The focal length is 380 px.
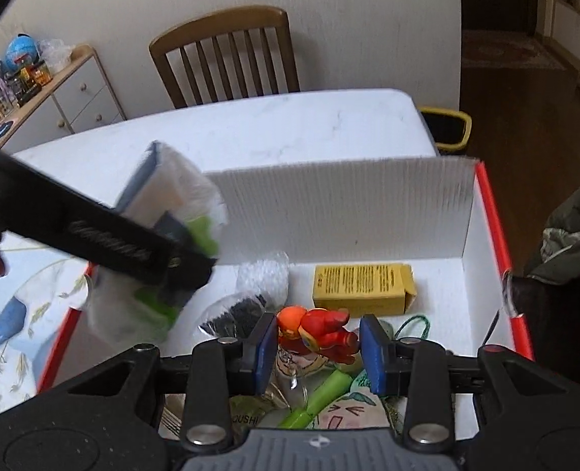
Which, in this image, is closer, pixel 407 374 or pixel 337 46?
pixel 407 374

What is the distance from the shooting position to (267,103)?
1.852ft

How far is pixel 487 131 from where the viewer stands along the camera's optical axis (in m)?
1.585

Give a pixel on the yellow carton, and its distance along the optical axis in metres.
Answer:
[363, 288], 0.278 metres

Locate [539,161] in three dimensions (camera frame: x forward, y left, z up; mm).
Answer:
(1392, -1091, 331)

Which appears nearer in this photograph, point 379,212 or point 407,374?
point 407,374

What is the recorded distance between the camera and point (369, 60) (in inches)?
45.95

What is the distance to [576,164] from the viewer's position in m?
1.333

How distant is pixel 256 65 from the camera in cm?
111.9

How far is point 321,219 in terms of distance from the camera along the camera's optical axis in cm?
29.9

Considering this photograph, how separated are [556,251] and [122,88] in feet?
4.885

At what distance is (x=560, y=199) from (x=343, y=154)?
1.283 meters

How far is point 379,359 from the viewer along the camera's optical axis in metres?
0.097

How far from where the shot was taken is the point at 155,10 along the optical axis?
1.066 meters

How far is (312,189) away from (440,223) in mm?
104

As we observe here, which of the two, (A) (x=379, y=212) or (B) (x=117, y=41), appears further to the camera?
(B) (x=117, y=41)

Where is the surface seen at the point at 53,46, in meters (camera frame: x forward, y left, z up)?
(1.071, 0.884, 0.682)

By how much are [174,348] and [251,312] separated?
9.2cm

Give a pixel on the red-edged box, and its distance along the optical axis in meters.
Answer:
(495, 219), 0.200 meters
